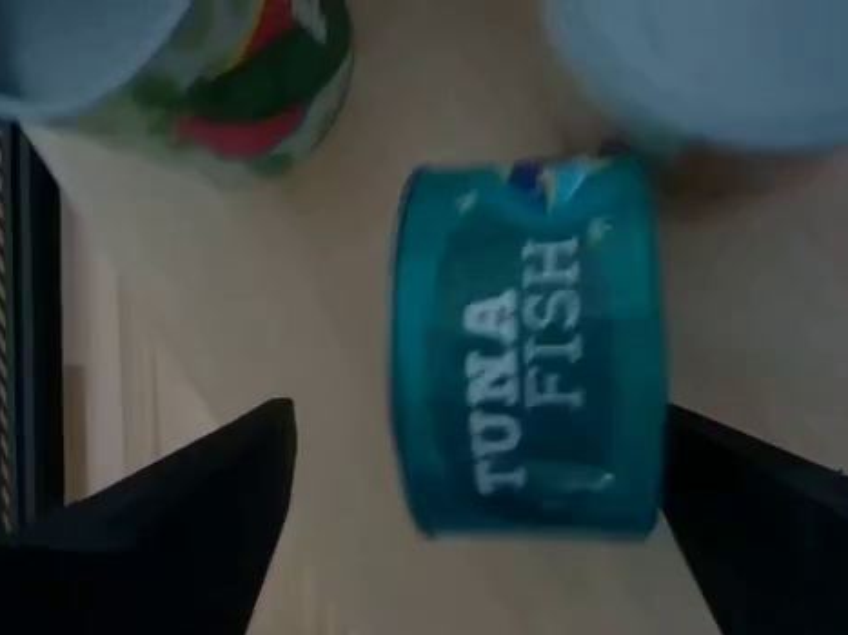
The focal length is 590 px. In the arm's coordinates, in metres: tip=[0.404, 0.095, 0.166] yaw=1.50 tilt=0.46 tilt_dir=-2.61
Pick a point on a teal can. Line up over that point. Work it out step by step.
Teal can: pixel (529, 396)
Where the gripper would land: (484, 435)
Error right in the image ~ 0.012 m
Error up in the image ~ 0.011 m
Image right, in the arm's axes = (cos(yaw), sin(yaw)) = (cos(1.50), sin(1.50)) = (0.071, 0.997)
Image up, in the arm's axes = (-sin(yaw), cos(yaw)) = (-0.997, 0.071)
Move = error right * image right + error up * image up = 0.012 * (0.071, 0.997) + 0.011 * (-0.997, 0.071) = (-0.010, 0.013) m
Goal = tip + move = (0.404, 0.095) + (-0.010, 0.013) = (0.394, 0.108) m
Length of the move = sqrt((-0.010)**2 + 0.013**2) = 0.016 m
Lined up already (within 0.02 m)? 0.016 < 0.02, so yes
